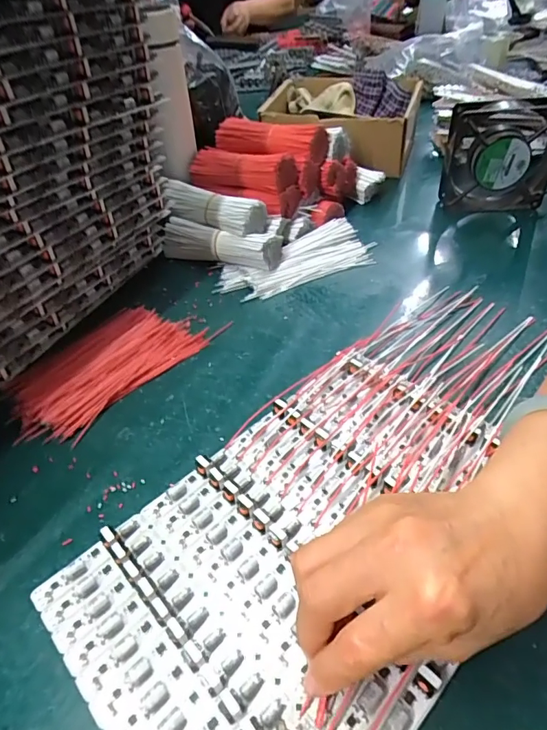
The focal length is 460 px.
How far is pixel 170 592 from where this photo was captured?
0.265 metres

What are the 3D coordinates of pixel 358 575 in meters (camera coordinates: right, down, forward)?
(0.036, 0.091, 0.196)

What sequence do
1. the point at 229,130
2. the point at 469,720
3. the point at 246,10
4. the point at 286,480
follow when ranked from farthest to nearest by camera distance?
the point at 246,10
the point at 229,130
the point at 286,480
the point at 469,720

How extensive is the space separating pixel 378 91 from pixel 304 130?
25.2cm

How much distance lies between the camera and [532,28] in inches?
55.70

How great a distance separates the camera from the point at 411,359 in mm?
386

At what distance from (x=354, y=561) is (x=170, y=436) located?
19.6 cm

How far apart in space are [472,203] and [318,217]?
0.207m

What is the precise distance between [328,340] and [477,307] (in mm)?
151

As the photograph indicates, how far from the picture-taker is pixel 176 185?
0.547m

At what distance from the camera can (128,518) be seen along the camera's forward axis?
30.5 centimetres

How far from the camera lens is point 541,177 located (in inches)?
22.08

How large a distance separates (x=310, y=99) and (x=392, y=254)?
1.229 ft

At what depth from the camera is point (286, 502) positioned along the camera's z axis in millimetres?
305

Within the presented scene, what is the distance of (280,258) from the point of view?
0.513 meters

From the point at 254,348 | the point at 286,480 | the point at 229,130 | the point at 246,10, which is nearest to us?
the point at 286,480

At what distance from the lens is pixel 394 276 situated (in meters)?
0.502

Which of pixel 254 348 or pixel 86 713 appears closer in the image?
pixel 86 713

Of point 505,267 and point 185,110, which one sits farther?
point 185,110

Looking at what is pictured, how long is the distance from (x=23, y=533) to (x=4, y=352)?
174 mm

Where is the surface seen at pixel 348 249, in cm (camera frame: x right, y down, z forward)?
(8.7, -13.6, 53.6)

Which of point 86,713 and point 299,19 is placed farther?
point 299,19

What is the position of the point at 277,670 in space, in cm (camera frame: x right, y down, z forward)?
(0.2, 15.8, 23.6)
